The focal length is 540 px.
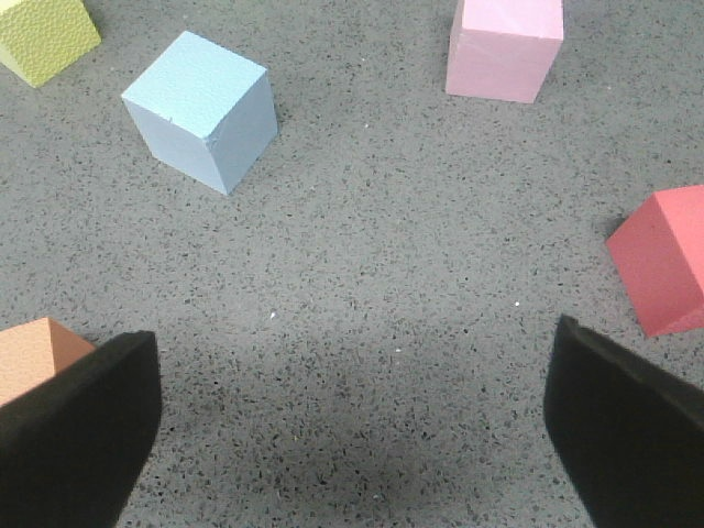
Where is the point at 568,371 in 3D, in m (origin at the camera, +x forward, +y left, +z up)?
(0.092, -0.037, -0.022)

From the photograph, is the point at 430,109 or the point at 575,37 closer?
the point at 430,109

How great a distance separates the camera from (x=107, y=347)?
0.090 meters

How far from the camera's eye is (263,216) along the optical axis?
34.0 centimetres

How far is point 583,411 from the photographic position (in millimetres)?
88

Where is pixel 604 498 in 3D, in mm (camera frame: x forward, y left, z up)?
(83, -38, -39)

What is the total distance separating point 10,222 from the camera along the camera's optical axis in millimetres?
336

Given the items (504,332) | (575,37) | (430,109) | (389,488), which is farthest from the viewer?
(575,37)

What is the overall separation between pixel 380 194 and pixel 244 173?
0.293ft

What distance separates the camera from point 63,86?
38.5 cm

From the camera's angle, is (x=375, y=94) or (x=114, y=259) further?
(x=375, y=94)

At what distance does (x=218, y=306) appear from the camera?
1.027ft

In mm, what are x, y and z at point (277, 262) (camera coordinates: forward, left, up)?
(326, 45, -14)

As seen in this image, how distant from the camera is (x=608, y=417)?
0.082 metres

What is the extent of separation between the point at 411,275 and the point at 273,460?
12.7 cm

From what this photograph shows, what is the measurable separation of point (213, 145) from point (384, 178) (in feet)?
0.367

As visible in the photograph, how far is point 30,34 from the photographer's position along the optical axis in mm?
355

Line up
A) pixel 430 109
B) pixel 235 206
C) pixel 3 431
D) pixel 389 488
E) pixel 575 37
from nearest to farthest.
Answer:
1. pixel 3 431
2. pixel 389 488
3. pixel 235 206
4. pixel 430 109
5. pixel 575 37

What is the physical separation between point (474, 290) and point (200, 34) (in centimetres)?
27.8

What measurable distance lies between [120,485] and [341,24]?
1.278ft

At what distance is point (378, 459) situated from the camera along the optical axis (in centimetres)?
27.7

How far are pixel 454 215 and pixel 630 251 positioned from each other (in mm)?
101

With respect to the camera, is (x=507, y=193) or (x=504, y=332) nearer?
(x=504, y=332)
